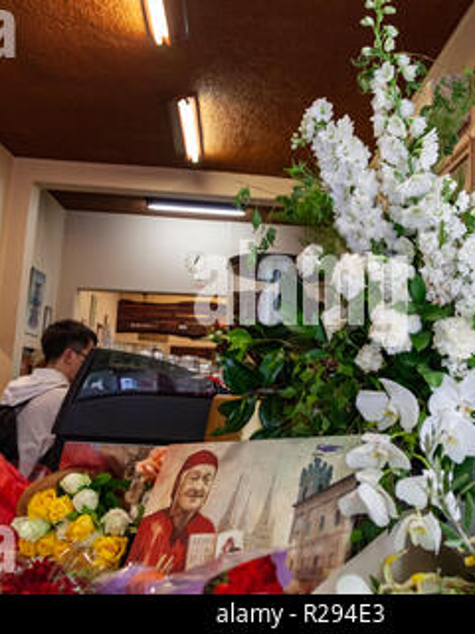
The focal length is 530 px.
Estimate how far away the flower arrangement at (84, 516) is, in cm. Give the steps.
Opposite edges: (11, 523), (135, 523)
Real size ≈ 15.1 cm
Apparent size = 135 - 11 = 124 px
Distance from the camera = focal length × real size / apparent size = 530 × 15.1 / 124 = 64.5 cm
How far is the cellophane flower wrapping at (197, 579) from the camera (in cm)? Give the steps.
Opposite edges: (98, 577), (292, 576)
Real size ≈ 15.4 cm
Apparent size = √((292 - 98)² + (577 - 576)²) = 194 px
Distance from the camera = focal length × real size / apparent size = 530 × 15.4 / 194 = 42.1 cm
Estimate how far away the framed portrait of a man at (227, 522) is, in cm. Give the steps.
Opposite edges: (138, 525), (352, 525)
Real size ≈ 20.5 cm
Apparent size = 352 - 138 = 214 px
Distance from the camera = focal length × real size / apparent size = 530 × 20.5 / 214 = 50.8 cm
